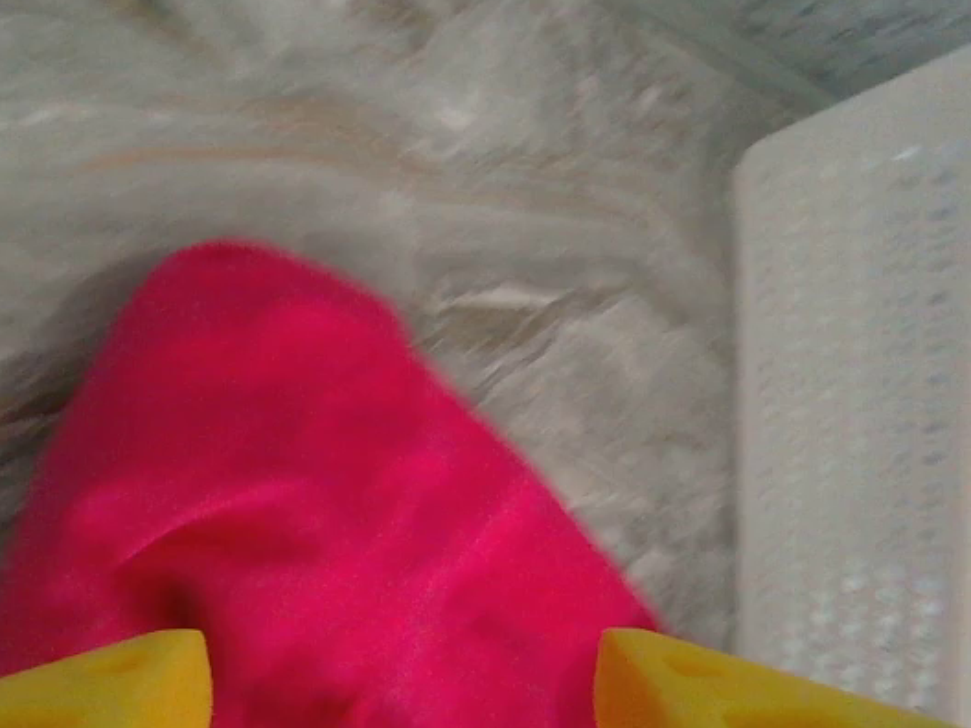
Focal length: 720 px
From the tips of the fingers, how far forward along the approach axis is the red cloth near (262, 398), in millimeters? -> 71 millimeters
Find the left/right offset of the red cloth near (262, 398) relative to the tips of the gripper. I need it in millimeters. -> 30 millimeters left
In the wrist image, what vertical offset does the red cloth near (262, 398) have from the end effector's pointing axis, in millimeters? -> 5 millimeters up
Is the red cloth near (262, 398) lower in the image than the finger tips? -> no
